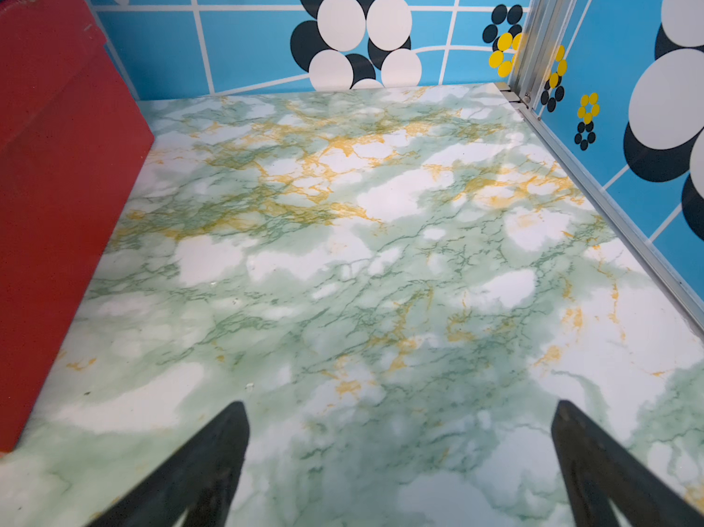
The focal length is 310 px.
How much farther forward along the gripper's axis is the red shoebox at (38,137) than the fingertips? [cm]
Still 11 centimeters.
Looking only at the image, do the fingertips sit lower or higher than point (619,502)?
The fingertips are higher in the image.
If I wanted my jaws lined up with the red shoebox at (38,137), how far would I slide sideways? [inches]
8 inches to the left, approximately.
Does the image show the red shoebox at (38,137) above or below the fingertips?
In the image, the red shoebox at (38,137) is above the fingertips.
